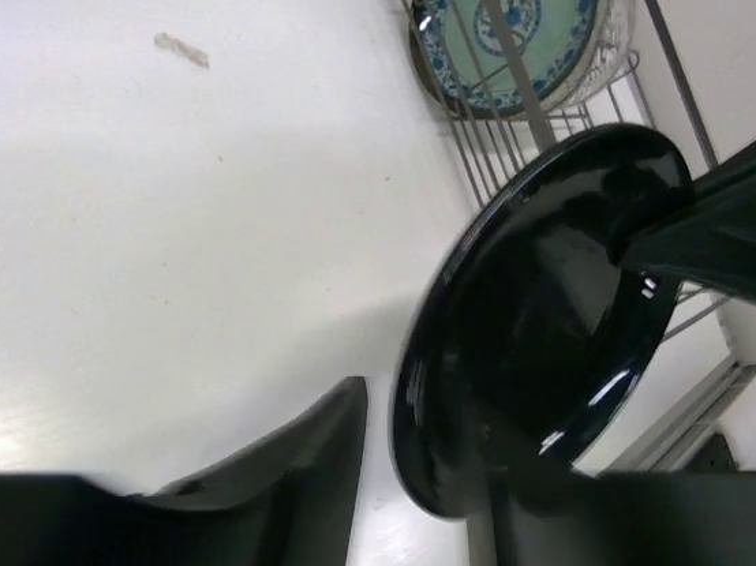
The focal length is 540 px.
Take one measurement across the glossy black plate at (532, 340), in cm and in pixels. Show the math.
True span ≈ 14.5 cm
Edge pixels: (428, 509), (654, 132)
Span in the image = √((654 - 428)² + (509 - 132)²) = 440 px
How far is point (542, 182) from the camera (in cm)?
15.8
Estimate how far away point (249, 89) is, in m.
0.339
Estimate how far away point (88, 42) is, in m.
0.285
